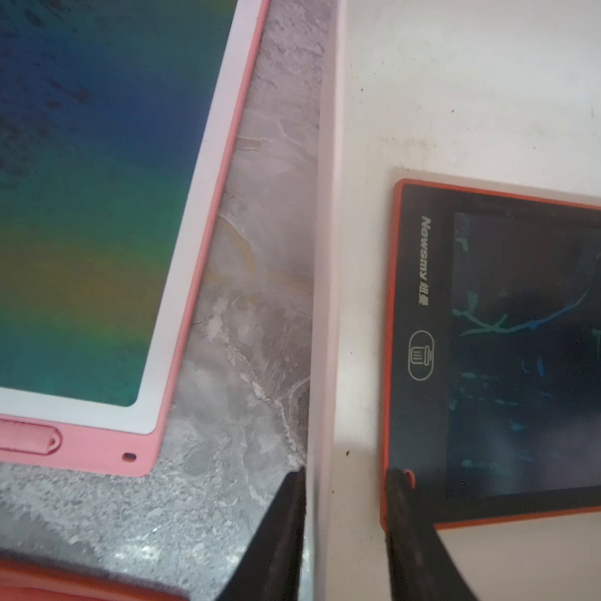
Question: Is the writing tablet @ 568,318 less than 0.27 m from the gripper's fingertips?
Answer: Yes.

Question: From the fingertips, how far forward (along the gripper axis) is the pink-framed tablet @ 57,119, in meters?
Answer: Approx. 0.076 m.

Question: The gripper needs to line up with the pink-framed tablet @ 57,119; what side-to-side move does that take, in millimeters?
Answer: 107 mm to the left.

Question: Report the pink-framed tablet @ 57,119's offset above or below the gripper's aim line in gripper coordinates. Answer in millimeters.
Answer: 86 mm up.

